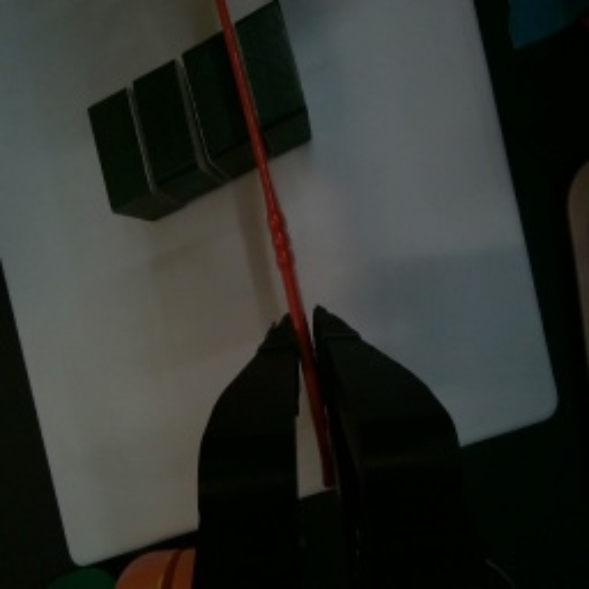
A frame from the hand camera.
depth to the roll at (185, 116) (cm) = 15.3
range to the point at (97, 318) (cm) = 19.9
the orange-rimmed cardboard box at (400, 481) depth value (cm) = not in the image
